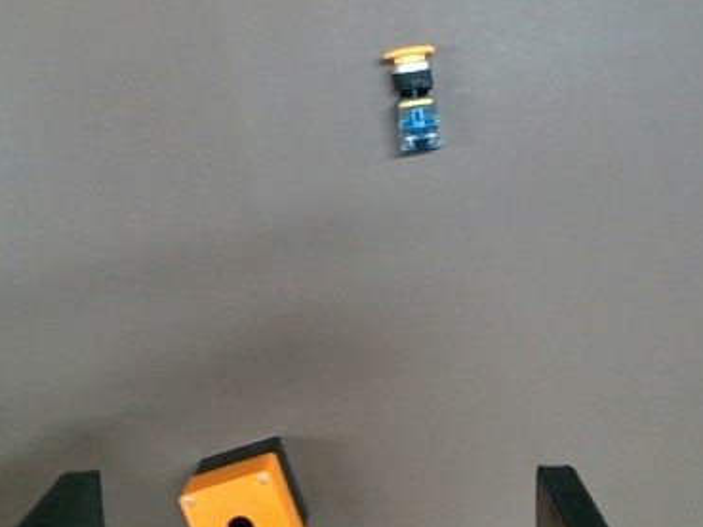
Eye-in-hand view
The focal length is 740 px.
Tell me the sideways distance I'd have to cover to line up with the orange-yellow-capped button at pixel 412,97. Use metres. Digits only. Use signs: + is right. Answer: 0.047
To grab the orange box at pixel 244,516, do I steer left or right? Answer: left
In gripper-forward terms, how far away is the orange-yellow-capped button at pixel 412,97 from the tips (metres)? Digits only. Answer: 0.396
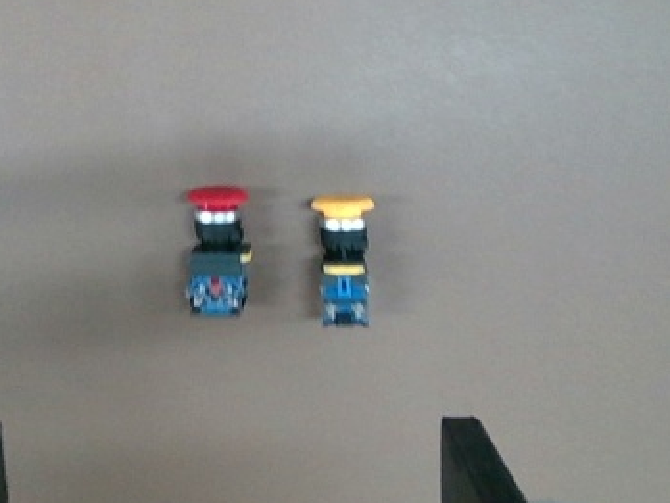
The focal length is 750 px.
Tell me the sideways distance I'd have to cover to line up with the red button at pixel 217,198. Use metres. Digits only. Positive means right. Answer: -0.019
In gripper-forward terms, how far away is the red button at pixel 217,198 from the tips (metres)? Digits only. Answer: 0.298
